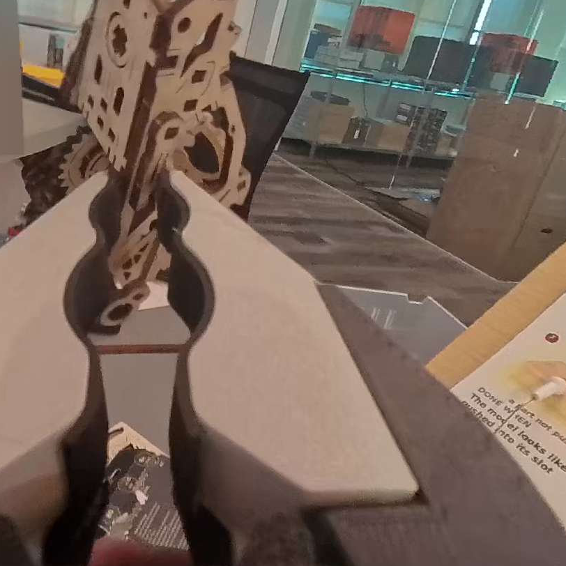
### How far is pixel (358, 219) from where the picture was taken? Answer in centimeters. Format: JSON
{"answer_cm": 402.2}

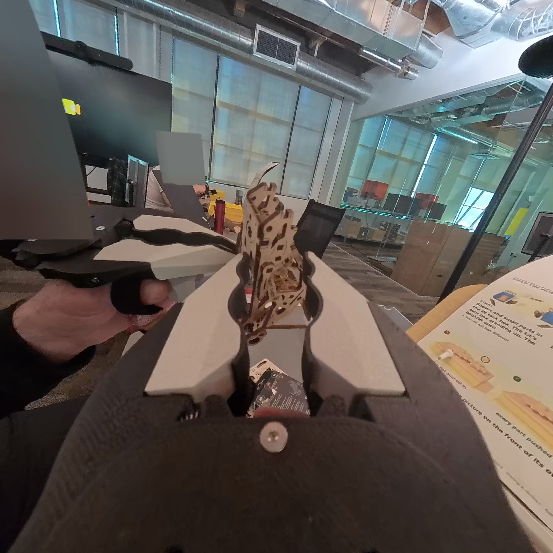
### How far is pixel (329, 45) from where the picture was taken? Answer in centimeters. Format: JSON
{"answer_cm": 391.1}

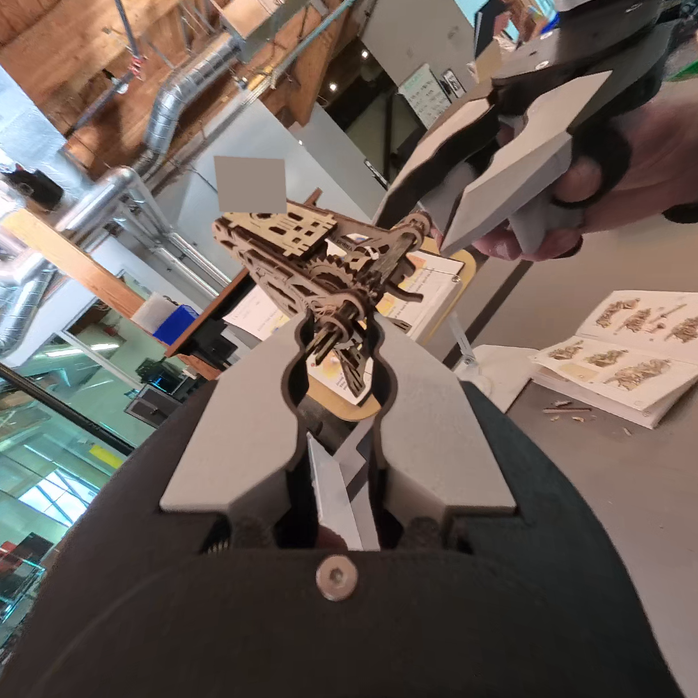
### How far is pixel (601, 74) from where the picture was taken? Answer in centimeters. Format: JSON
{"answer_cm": 14.2}

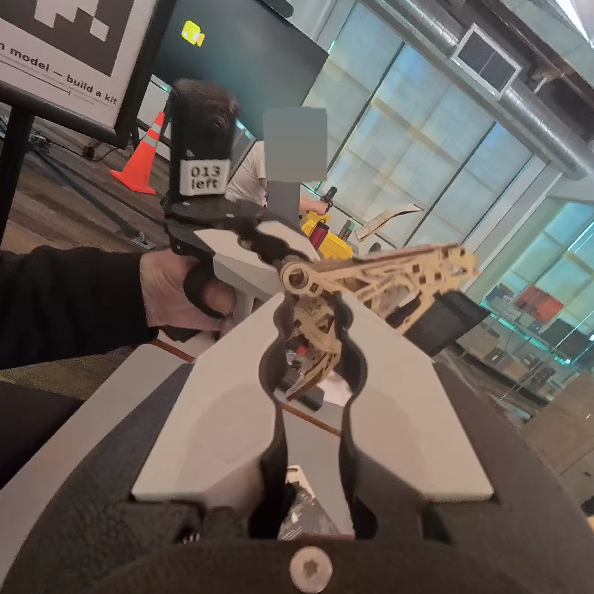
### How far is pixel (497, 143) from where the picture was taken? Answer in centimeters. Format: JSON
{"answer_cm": 474.3}

